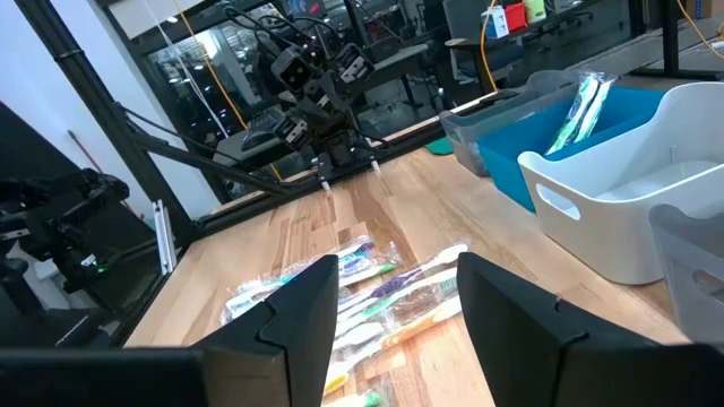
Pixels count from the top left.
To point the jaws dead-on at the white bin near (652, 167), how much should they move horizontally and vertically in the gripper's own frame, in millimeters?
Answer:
It's 287 mm right and 43 mm down.
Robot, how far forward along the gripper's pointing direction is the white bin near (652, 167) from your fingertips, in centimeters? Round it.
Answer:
Around 28 cm to go.
